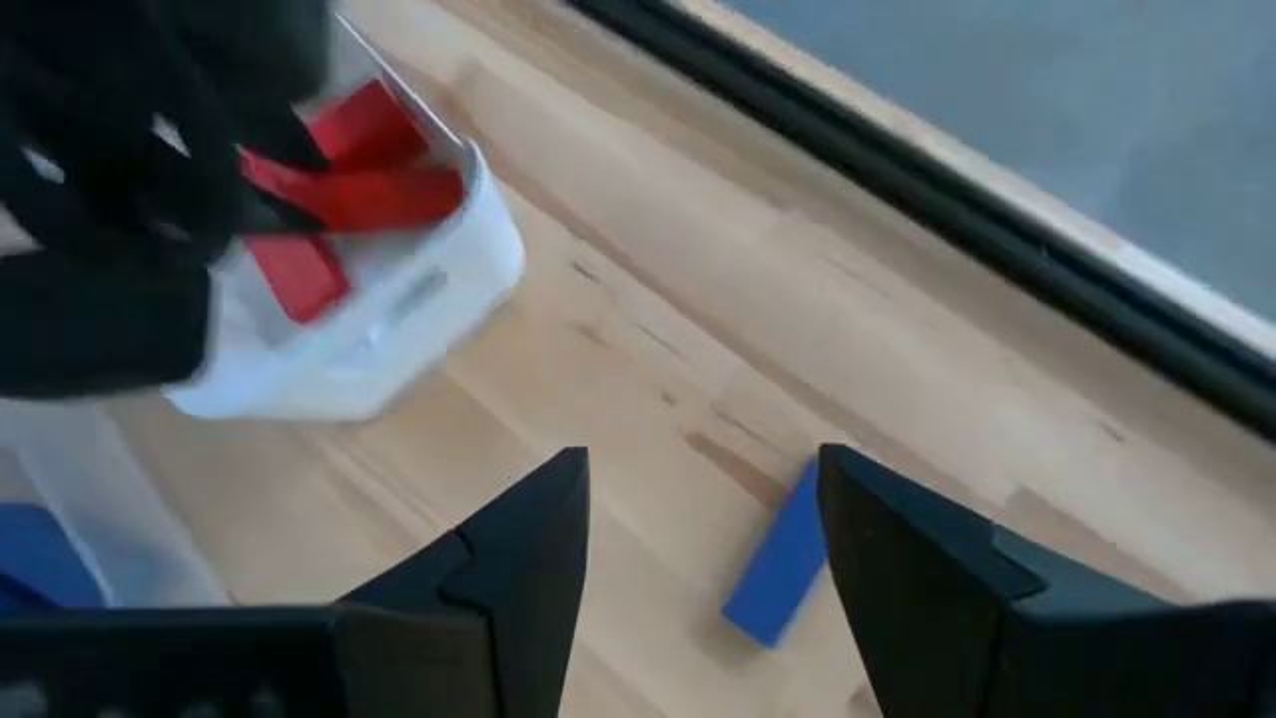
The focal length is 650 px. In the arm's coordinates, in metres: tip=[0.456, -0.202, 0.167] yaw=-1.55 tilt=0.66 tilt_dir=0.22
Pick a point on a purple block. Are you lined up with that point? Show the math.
Purple block: at (776, 559)
Where the gripper would land if it went straight down: (739, 517)
Offset right in the image ~ 0.015 m
Offset up in the image ~ -0.017 m
Image right, in the arm's axes = (cos(yaw), sin(yaw)) = (cos(-1.55), sin(-1.55)) = (0.021, -1.000)
Image up, in the arm's axes = (-sin(yaw), cos(yaw)) = (1.000, 0.021)
Move = offset right * image right + offset up * image up = 0.015 * (0.021, -1.000) + (-0.017) * (1.000, 0.021) = (-0.017, -0.015) m
Target = tip + move = (0.456, -0.202) + (-0.017, -0.015) = (0.439, -0.217) m
Length of the move = sqrt((-0.017)**2 + (-0.015)**2) = 0.023 m
Lined up (within 0.02 m)? 0.023 >= 0.02, so no
